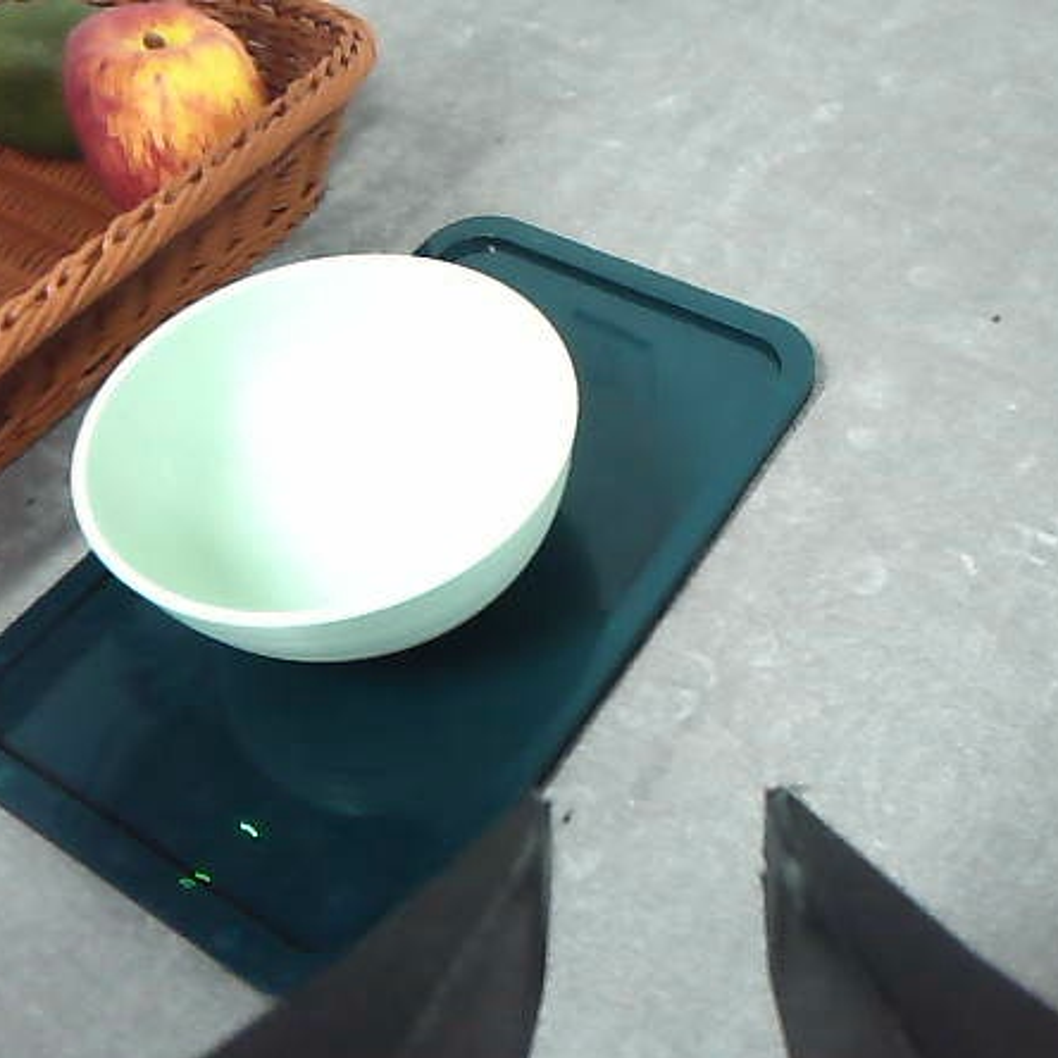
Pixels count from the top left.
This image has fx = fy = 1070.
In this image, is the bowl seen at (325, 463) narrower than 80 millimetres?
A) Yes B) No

B

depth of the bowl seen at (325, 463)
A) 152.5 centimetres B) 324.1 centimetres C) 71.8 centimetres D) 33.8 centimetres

D

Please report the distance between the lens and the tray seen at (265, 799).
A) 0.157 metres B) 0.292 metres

B

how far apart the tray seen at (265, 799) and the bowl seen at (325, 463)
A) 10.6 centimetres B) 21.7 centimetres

A

